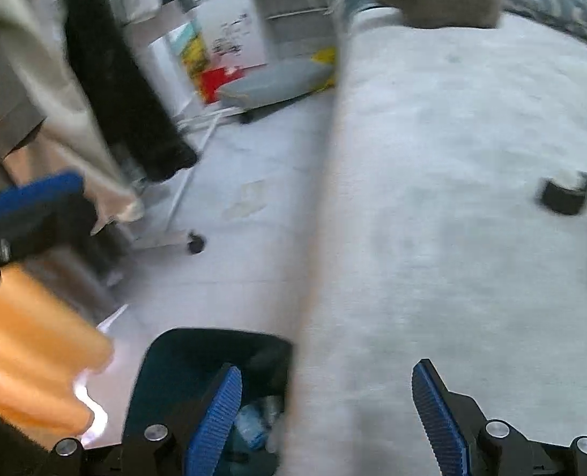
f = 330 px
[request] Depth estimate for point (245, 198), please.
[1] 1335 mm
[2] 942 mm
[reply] 2
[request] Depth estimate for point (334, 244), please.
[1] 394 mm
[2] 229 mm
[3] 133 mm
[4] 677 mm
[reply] 2
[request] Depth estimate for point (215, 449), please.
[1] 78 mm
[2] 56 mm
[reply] 1
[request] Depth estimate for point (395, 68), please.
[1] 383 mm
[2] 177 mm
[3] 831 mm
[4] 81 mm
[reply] 1
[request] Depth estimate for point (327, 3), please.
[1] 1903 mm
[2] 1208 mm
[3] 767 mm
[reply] 2
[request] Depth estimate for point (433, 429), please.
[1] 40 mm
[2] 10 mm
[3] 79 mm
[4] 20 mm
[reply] 3
